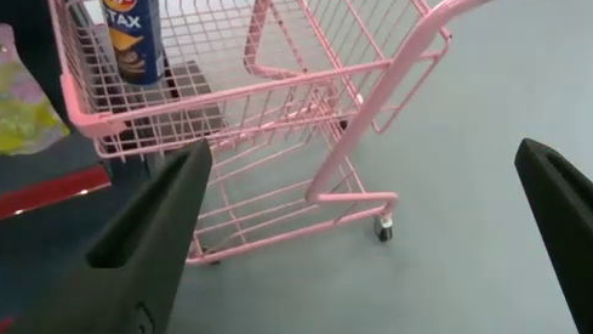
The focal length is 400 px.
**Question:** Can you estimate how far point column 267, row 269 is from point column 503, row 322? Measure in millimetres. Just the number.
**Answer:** 680

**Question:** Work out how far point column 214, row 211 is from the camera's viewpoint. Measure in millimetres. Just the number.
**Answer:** 1137

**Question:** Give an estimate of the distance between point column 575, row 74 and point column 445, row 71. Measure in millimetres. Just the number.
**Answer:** 573

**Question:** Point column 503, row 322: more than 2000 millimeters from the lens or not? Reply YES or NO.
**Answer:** NO

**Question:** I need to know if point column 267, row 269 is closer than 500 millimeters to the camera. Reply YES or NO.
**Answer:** NO

